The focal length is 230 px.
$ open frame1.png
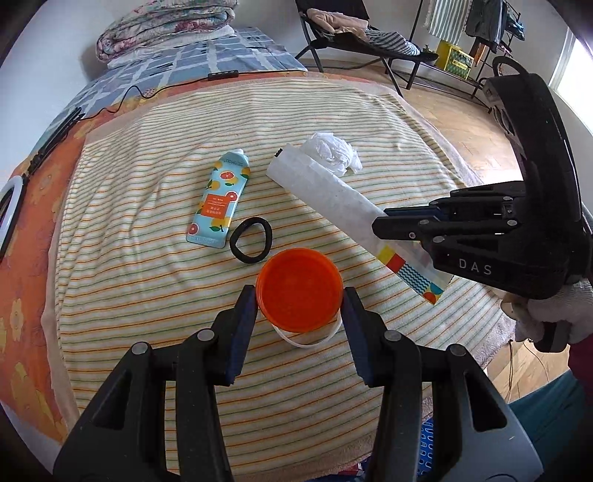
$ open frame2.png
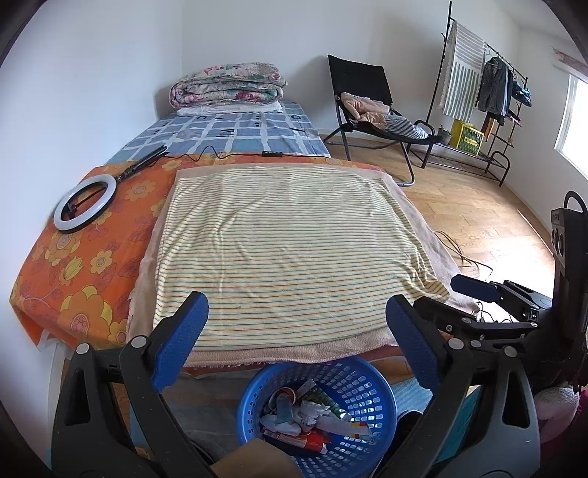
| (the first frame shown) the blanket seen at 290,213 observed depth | 20.9 cm |
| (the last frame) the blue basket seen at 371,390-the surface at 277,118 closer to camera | the blue basket seen at 371,390 |
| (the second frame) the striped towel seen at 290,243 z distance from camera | 42.6 cm |
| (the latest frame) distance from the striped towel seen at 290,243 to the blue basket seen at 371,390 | 31.9 cm |
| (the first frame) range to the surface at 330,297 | 11.9 cm |
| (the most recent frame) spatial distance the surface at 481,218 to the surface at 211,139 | 176.4 cm |
